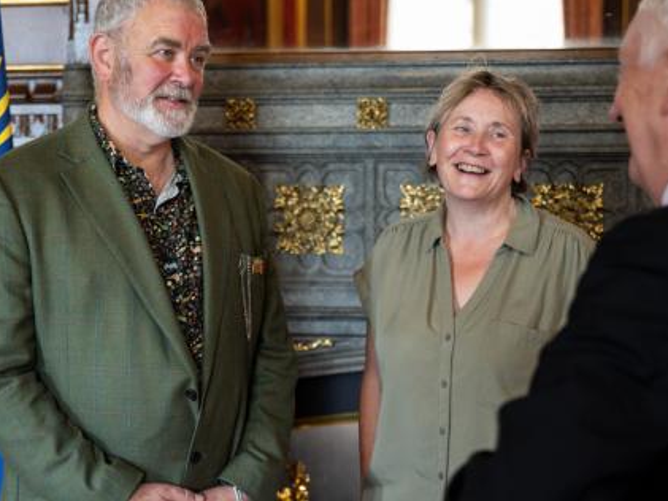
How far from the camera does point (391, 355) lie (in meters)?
2.11

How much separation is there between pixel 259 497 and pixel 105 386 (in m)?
0.39

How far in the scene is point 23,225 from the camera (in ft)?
6.31

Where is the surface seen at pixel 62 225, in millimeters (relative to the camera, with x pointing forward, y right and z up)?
(1949, -521, 47)

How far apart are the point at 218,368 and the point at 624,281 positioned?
43.9 inches

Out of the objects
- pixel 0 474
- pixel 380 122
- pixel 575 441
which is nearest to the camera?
pixel 575 441

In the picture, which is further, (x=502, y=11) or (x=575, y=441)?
(x=502, y=11)

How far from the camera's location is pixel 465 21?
5.09 m

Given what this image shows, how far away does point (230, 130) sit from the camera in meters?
4.44

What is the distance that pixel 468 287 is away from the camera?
2.15m

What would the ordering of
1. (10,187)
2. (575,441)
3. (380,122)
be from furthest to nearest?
(380,122) → (10,187) → (575,441)

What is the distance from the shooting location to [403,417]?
2064mm

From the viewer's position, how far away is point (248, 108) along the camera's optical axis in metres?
4.45

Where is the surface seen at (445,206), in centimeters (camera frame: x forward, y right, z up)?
(230, 25, 10)

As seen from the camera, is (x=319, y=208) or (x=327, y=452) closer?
(x=327, y=452)

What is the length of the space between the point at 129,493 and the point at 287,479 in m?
0.99

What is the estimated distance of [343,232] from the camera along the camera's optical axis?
4538 mm

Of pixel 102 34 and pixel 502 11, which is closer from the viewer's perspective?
pixel 102 34

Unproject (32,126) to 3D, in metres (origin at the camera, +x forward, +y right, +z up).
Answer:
(4.69, -1.39, 0.58)

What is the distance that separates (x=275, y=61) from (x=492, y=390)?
3053 mm

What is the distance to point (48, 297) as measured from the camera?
6.32 feet

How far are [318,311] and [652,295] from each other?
3522mm

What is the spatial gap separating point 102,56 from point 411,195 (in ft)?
8.10
